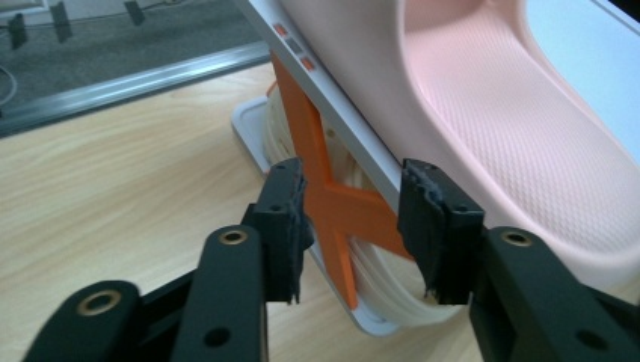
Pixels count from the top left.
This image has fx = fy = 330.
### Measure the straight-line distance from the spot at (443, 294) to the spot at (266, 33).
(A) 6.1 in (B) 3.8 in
A

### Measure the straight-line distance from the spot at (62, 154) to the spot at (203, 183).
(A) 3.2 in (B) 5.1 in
B

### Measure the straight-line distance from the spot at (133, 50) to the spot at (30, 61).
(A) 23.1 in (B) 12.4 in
B

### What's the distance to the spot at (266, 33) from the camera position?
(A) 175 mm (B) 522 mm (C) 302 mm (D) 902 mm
A

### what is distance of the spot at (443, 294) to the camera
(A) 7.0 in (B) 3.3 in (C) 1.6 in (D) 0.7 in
B

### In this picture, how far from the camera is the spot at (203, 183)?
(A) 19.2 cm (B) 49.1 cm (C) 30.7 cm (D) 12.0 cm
C

